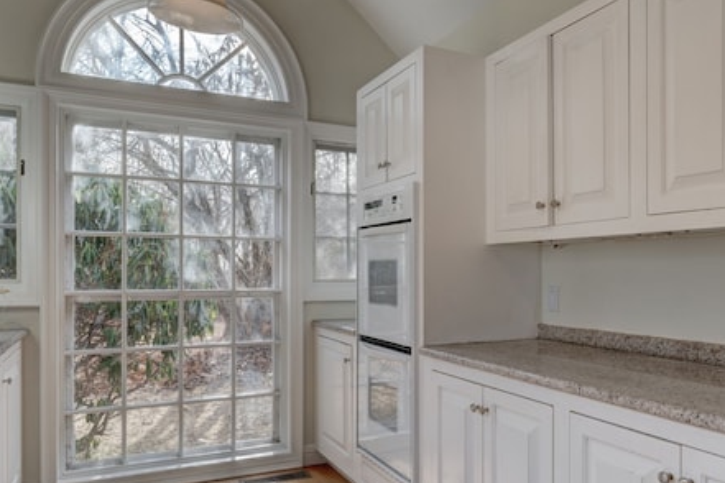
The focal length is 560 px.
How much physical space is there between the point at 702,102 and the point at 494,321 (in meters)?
1.25

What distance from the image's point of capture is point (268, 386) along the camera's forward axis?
11.6 feet

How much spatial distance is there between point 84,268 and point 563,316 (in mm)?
2513

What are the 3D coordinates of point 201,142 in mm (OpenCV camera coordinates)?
(-940, -582, 3436)

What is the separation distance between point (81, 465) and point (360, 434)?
1566 millimetres

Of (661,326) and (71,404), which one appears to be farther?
(71,404)

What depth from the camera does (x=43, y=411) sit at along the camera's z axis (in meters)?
2.97

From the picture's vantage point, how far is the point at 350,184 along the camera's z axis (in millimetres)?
3738

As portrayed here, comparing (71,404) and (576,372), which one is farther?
(71,404)

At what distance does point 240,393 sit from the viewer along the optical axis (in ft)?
11.3

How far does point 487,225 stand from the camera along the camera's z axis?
8.00ft

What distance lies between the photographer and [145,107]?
3.26 metres

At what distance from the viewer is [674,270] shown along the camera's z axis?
1.92m

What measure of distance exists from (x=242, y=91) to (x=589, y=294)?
7.81 feet

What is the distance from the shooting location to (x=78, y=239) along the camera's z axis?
318 centimetres

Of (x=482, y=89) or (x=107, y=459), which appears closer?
(x=482, y=89)

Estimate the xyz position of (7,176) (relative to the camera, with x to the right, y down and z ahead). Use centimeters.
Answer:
(-180, -33, 304)

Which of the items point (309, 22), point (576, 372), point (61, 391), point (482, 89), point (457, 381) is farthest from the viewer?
point (309, 22)

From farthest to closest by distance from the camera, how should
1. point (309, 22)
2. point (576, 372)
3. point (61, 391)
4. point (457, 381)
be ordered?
point (309, 22) → point (61, 391) → point (457, 381) → point (576, 372)

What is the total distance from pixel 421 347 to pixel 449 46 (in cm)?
191

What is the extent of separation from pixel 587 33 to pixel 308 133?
200 centimetres

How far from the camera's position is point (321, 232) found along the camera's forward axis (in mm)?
3637

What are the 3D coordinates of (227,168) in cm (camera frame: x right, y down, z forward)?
(-80, -43, 348)
